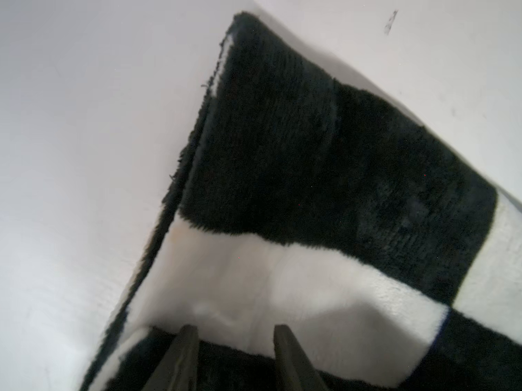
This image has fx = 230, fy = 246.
the pillowcase near <323, 162> side relative to gripper (left/right) ... right
the pillowcase near <323, 162> forward distance from tips along the approach axis ... 3.4 centimetres
